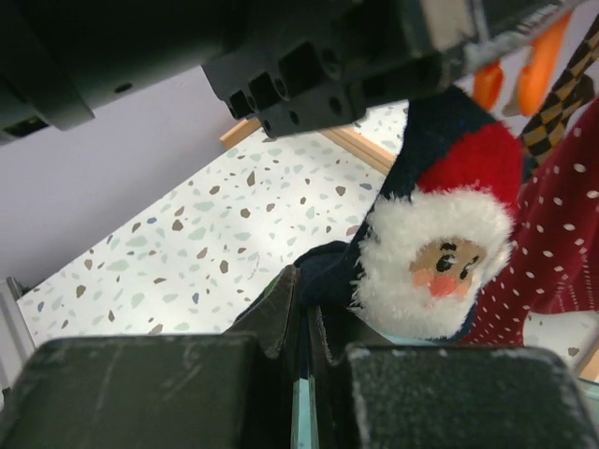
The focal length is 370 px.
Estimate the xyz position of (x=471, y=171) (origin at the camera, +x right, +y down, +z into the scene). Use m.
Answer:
(0.038, -0.014, 0.086)

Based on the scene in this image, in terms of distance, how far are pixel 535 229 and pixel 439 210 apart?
0.105 meters

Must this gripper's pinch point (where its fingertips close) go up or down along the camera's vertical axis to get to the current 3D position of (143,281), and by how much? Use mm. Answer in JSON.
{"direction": "down", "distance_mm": 54}

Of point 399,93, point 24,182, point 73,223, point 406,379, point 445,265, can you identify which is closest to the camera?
point 406,379

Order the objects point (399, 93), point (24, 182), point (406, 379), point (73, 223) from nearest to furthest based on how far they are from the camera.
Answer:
point (406, 379) < point (399, 93) < point (24, 182) < point (73, 223)

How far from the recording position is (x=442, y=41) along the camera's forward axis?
0.149ft

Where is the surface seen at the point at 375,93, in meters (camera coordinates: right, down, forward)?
(0.013, -0.026, 0.070)

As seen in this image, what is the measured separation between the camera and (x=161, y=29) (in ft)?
0.191

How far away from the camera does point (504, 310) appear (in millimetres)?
217

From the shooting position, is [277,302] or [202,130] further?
[202,130]

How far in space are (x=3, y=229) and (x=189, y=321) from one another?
299mm

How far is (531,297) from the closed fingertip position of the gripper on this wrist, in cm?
12.9

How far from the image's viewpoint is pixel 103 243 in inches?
22.29

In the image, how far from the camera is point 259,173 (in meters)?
0.601

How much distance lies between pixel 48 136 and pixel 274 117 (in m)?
0.521

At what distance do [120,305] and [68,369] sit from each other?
1.753 ft

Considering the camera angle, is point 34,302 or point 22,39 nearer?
point 22,39

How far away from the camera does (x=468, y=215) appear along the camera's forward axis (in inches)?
3.48

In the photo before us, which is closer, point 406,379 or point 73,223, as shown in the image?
point 406,379

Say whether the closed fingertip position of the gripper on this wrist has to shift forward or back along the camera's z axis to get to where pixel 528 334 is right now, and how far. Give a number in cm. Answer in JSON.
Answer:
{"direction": "forward", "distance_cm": 25.6}

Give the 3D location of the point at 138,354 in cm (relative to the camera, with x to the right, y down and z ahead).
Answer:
(-1.5, 1.1, 3.3)

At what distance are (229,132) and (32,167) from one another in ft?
0.973

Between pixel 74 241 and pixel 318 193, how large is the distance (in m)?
0.399

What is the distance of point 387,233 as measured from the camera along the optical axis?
9.0 cm

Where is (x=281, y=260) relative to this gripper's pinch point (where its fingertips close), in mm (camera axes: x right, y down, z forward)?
(-34, 23, 355)

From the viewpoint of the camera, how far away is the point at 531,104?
10.7 centimetres

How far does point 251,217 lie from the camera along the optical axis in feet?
1.815
